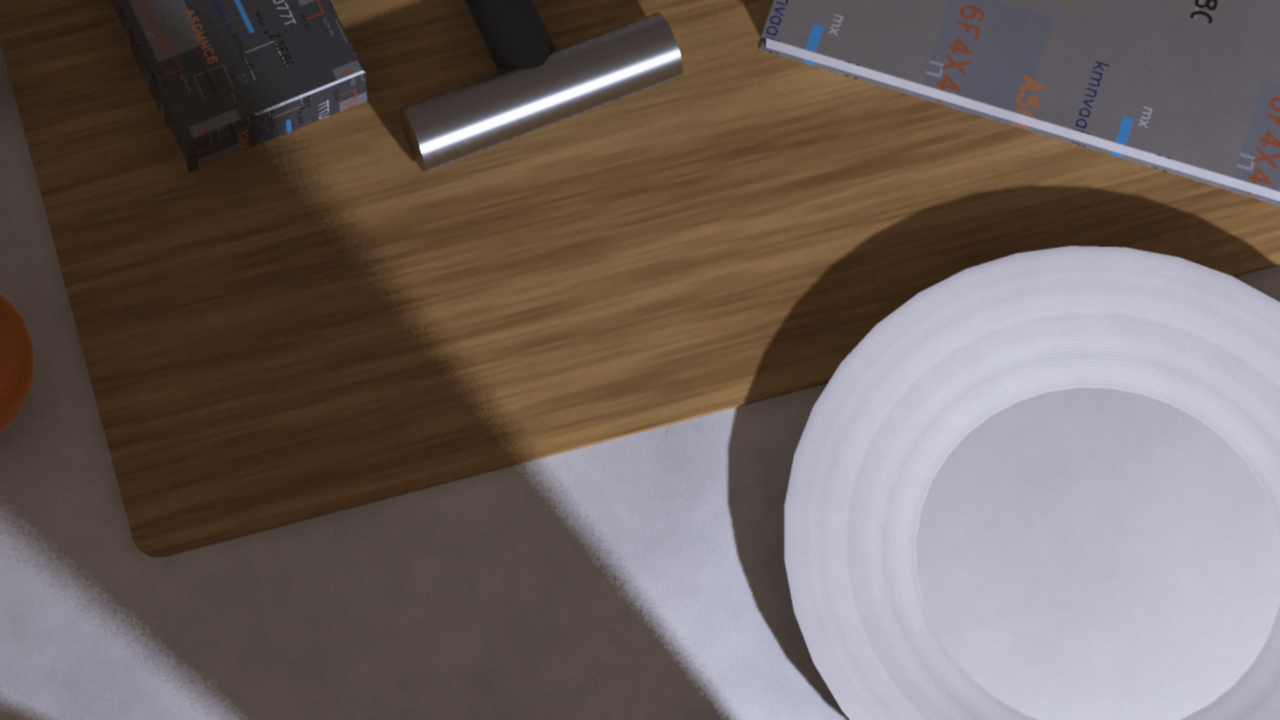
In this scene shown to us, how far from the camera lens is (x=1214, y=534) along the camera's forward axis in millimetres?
1693

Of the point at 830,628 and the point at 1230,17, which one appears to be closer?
the point at 830,628

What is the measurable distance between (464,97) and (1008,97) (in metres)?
0.215

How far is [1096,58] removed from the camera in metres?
1.758

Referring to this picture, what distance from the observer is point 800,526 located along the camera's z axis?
65.77 inches

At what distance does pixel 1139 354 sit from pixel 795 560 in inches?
6.46

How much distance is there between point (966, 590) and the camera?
168.1 centimetres

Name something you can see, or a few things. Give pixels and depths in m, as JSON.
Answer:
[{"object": "hammer", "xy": [536, 81], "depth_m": 1.732}]

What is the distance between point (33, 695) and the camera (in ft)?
5.441

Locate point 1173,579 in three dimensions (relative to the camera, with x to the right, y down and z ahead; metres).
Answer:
(0.203, 0.083, 1.686)

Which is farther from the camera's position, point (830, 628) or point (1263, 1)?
point (1263, 1)

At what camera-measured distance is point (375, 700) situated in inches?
65.42

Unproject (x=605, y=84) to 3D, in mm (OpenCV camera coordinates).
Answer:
(-14, -108, 1738)

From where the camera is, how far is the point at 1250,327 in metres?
1.711

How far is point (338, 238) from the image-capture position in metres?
1.732

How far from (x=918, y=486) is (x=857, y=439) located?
0.030m

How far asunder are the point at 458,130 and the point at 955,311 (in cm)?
20.6
